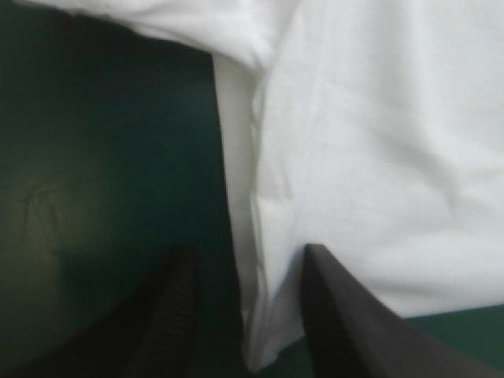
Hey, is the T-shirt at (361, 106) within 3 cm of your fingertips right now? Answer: no
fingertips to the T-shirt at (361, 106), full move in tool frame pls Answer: 3.2 cm right / 4.8 cm up / 1.6 cm forward
